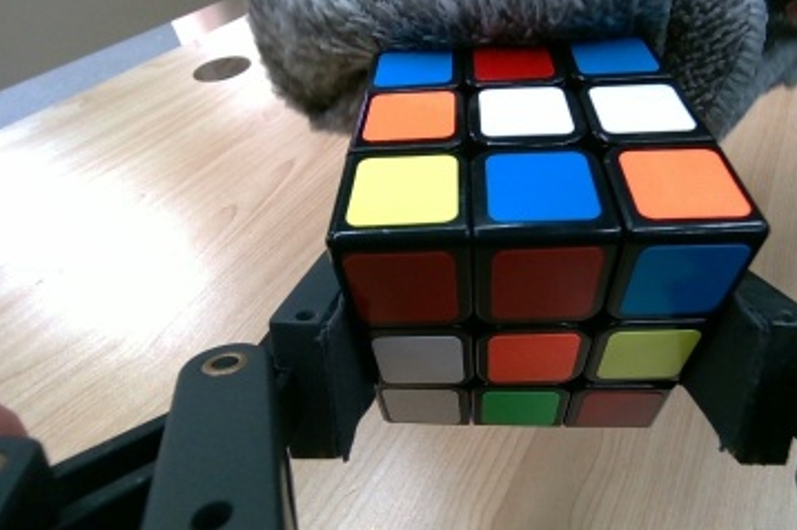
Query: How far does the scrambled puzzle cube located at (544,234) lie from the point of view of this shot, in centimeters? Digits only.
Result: 6.7
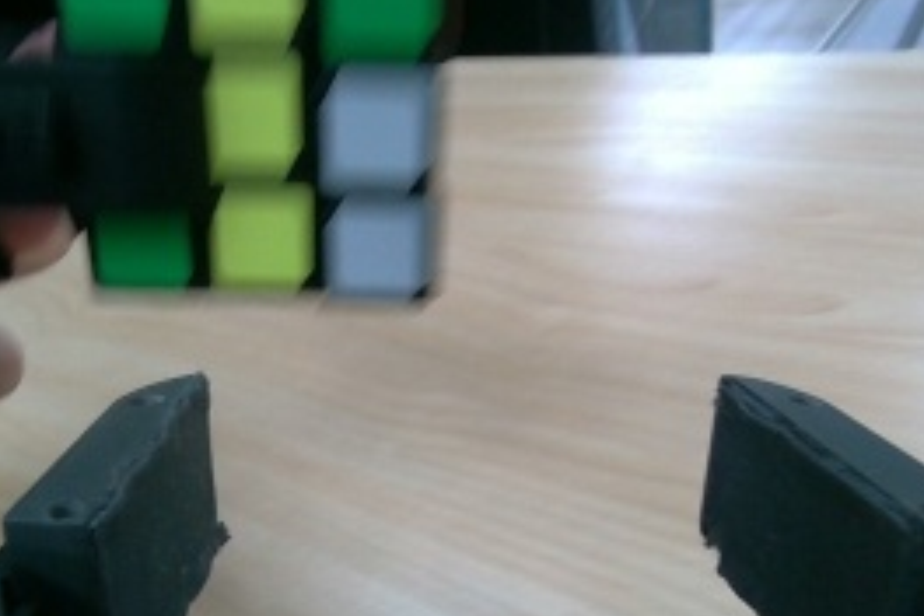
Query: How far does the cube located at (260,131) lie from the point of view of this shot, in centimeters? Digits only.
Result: 11.6
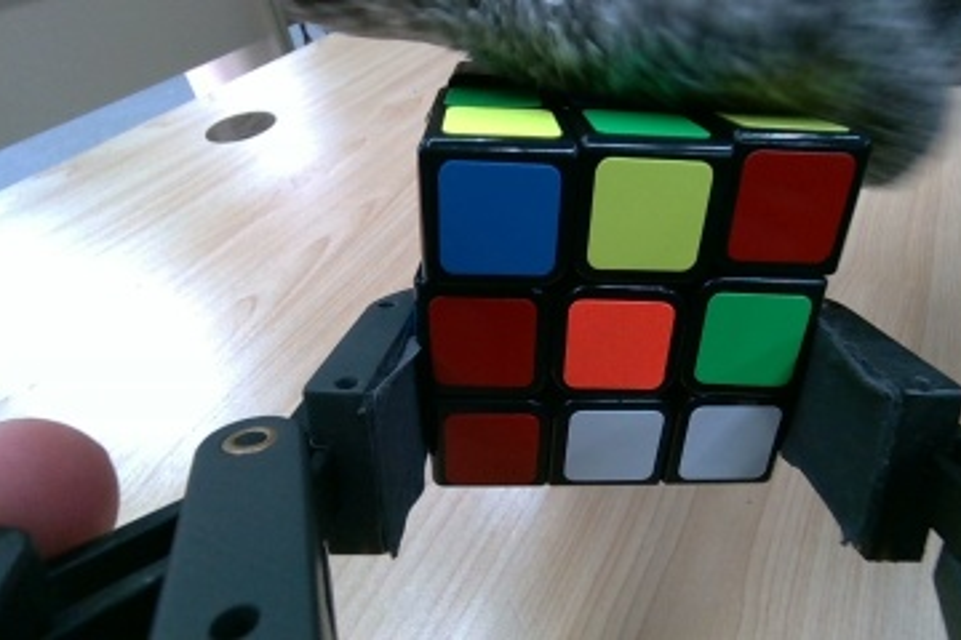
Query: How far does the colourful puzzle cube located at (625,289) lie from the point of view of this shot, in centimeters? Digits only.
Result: 8.2
